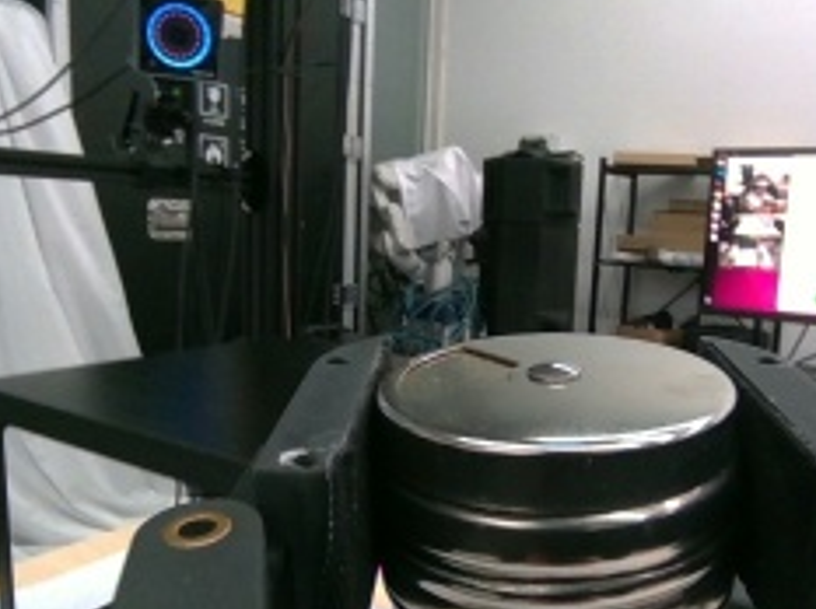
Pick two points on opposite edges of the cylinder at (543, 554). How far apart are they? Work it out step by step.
Actual size ~ 3.7 cm
Opposite edges: (383, 554), (719, 554)
Size in pixels = 719 - 383 = 336 px
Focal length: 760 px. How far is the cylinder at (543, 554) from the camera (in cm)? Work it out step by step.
Distance = focal length * actual size / size in pixels = 760 * 3.7 / 336 = 8.4 cm
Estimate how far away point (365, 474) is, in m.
0.08
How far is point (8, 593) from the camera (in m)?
0.39
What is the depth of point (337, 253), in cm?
267.8
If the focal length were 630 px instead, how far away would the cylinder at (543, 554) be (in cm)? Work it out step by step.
Distance = focal length * actual size / size in pixels = 630 * 3.7 / 336 = 6.9 cm
